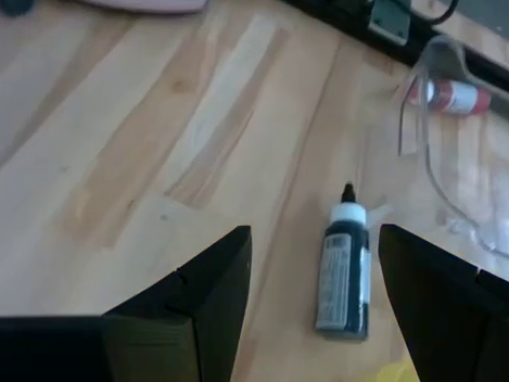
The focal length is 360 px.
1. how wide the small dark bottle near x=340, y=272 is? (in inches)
Approximately 1.4 in.
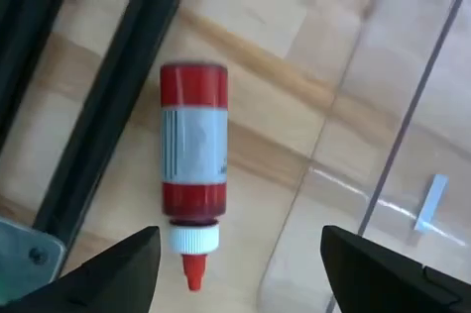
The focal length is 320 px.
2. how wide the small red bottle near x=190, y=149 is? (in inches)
Approximately 1.3 in.
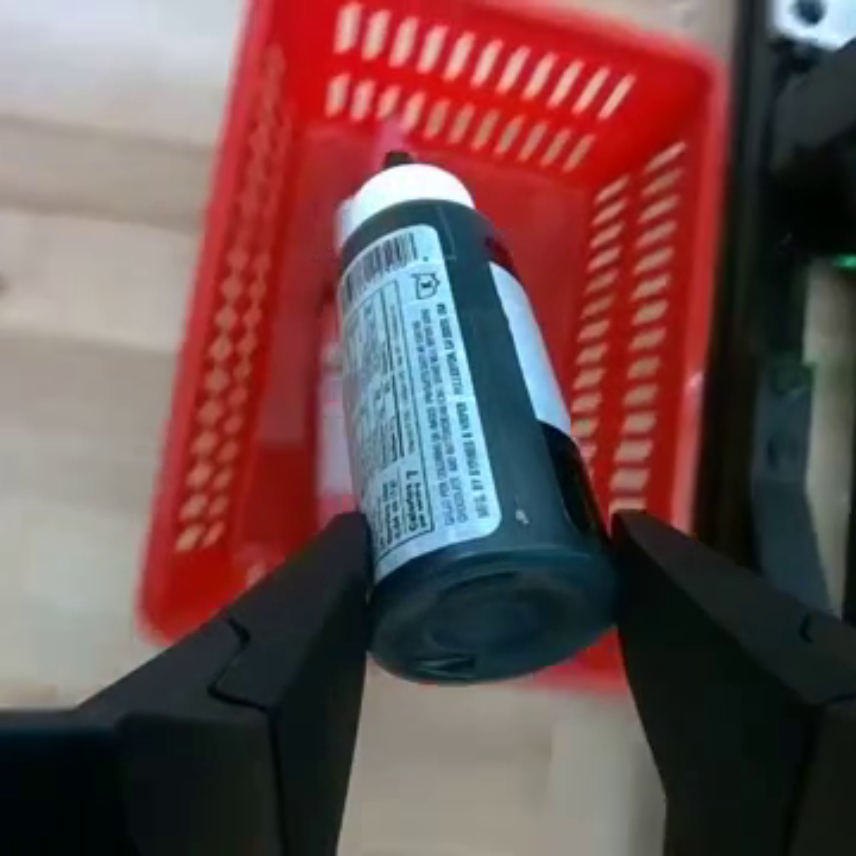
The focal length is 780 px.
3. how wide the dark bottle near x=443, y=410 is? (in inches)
Approximately 1.3 in.
